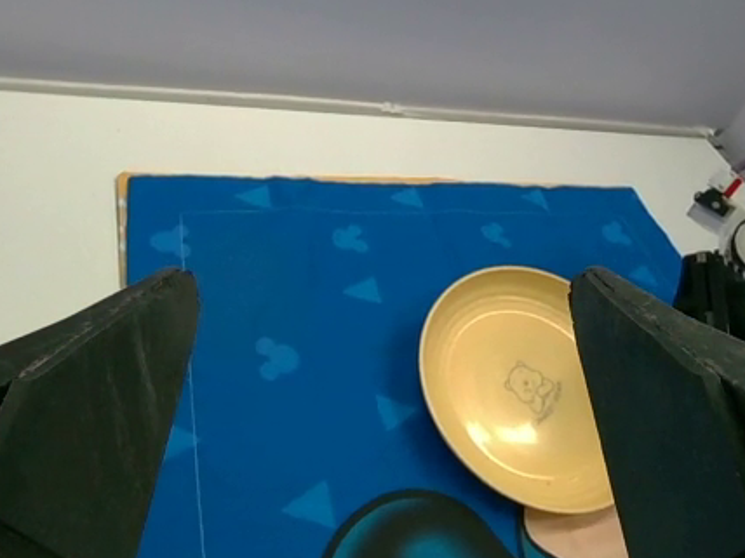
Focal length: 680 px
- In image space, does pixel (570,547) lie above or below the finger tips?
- Pixel (570,547) appears below the finger tips in the camera image.
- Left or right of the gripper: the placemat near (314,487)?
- Left.
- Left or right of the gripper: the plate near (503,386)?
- Right.
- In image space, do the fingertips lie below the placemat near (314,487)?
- No.
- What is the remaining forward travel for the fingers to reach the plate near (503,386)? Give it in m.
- Something like 0.144 m.
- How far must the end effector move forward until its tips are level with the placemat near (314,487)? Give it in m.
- 0.051 m from the fingertips.
